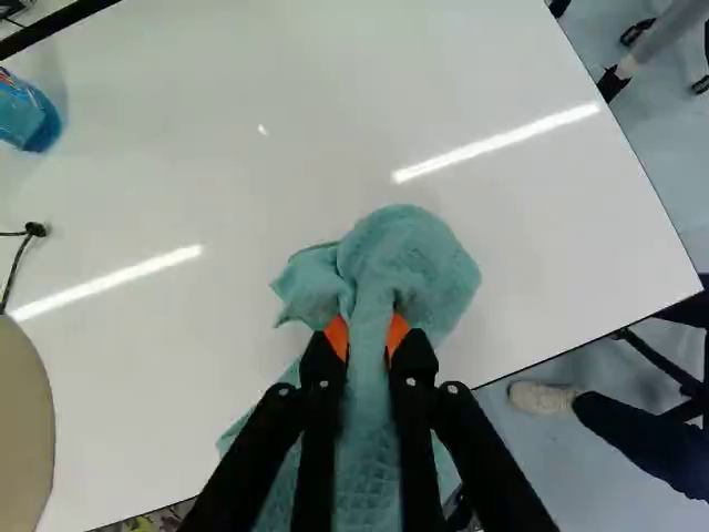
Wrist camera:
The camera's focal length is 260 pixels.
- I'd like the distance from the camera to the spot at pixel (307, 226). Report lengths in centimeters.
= 27.8
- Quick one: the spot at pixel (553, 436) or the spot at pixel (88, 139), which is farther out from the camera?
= spot at pixel (553, 436)
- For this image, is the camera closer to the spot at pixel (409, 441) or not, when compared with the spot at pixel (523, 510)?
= no
